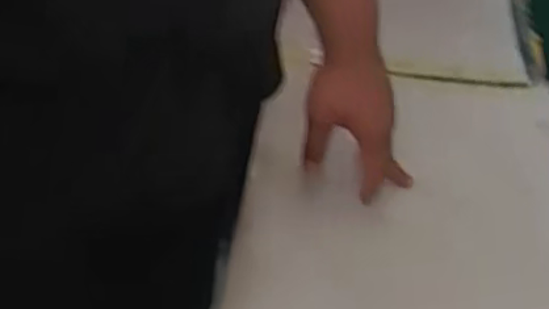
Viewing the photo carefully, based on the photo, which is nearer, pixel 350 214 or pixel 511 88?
pixel 350 214

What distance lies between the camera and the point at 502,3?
1123mm

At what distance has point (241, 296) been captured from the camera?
726 mm

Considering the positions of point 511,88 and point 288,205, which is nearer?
point 288,205

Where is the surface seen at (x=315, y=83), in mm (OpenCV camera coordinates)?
(38, -64, 708)

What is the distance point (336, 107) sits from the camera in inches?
27.45

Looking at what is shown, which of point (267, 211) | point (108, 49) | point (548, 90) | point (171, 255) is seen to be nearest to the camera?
point (108, 49)

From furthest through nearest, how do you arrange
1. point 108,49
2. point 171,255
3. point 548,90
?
1. point 548,90
2. point 171,255
3. point 108,49

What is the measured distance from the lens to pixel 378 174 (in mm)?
757

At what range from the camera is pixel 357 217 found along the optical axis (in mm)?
794

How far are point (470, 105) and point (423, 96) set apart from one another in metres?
0.057

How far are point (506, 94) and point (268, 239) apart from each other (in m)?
0.352

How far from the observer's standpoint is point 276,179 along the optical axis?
78.7cm

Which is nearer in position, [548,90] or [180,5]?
[180,5]

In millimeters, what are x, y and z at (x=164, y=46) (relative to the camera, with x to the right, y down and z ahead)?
(-67, -66, 483)

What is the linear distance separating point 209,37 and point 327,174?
33.9cm

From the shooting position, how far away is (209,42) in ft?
1.613

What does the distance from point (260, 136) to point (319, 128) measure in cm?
18.6

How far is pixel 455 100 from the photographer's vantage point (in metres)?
0.894

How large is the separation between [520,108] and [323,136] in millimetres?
289

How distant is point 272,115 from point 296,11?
163 millimetres

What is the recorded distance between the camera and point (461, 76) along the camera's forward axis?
3.138 ft

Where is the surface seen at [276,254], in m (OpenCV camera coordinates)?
(0.002, 0.097, 0.766)
